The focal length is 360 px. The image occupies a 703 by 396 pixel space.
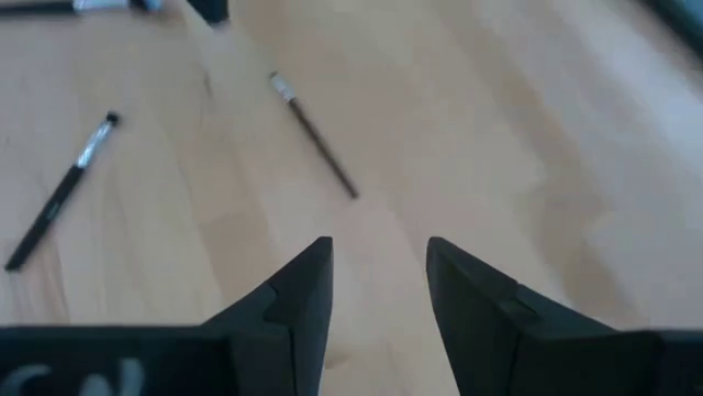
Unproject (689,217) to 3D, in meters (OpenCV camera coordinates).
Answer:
(0.299, 0.016, 0.311)

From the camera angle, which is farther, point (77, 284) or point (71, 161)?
point (71, 161)

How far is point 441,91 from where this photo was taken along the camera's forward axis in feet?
1.098

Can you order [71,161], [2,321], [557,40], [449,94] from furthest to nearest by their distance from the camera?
[557,40] > [449,94] > [71,161] > [2,321]

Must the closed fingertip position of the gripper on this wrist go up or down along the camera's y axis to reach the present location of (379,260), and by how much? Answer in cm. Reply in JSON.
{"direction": "down", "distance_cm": 2.7}

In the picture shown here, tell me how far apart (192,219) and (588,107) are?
1.236 feet

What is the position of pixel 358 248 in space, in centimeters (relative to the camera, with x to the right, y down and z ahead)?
(0.5, 3.7, 27.1)

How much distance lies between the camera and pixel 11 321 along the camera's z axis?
0.229 m

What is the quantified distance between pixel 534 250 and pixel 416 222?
98 millimetres

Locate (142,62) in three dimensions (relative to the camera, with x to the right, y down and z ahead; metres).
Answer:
(-0.187, -0.122, 0.313)

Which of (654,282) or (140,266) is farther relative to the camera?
(654,282)

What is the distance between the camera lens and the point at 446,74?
13.52 inches

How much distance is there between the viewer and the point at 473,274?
0.078 meters

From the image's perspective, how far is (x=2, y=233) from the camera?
0.249 m

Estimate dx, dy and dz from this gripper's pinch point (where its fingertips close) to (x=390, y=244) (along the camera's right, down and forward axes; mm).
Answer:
(19, 17, 165)

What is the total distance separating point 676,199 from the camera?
317 mm

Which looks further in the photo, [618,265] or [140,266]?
[618,265]

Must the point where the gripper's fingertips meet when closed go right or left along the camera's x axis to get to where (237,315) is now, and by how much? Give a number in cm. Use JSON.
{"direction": "left", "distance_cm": 3.0}

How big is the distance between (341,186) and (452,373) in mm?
158

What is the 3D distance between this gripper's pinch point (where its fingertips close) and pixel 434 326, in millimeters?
170

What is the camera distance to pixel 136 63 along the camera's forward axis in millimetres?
312

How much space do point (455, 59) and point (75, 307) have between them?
37.5 centimetres

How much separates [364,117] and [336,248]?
0.121 metres

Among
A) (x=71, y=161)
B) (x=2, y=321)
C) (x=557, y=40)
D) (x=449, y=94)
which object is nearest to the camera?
(x=2, y=321)

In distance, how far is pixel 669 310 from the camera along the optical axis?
0.908ft

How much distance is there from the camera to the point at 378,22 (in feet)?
1.178

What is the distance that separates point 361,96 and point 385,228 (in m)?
0.126
